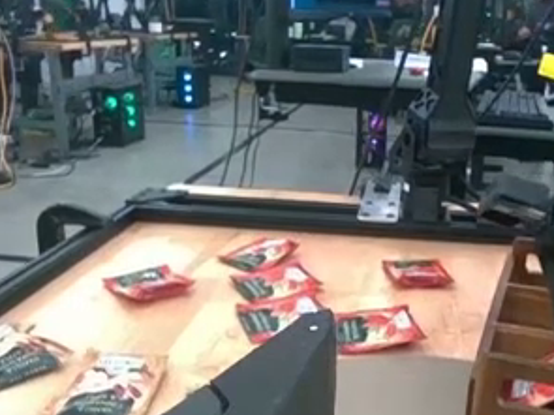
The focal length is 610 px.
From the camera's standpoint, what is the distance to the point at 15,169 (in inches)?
173.56

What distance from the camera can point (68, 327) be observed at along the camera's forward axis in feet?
1.794

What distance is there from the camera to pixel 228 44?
5293 mm

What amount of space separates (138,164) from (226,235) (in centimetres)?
373.0

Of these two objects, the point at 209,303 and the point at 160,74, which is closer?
the point at 209,303

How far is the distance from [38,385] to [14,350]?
0.156 ft

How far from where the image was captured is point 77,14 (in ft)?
16.195

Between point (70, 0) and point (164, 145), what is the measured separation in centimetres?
126.5

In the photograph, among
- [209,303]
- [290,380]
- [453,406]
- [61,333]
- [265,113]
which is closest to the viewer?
[290,380]

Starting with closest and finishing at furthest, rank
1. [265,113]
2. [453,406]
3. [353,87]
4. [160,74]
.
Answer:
1. [453,406]
2. [353,87]
3. [265,113]
4. [160,74]

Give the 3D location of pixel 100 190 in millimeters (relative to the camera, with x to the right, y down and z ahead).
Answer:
(-999, -97, 3800)

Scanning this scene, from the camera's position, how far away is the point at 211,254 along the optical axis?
702mm

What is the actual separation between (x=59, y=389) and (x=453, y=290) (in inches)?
14.07

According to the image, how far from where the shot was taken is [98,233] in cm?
73.1

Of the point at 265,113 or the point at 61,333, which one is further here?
the point at 265,113

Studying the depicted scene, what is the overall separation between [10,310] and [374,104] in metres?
0.853

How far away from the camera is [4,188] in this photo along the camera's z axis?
13.247ft

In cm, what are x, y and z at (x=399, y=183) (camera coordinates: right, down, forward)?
(17.1, -3.4, 83.3)

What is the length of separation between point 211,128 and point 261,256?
15.291ft

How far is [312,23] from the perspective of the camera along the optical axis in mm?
1316

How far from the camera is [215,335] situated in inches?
20.76

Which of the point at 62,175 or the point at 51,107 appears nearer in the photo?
the point at 62,175

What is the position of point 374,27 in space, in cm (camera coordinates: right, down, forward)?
(26.3, -48.1, 160.7)
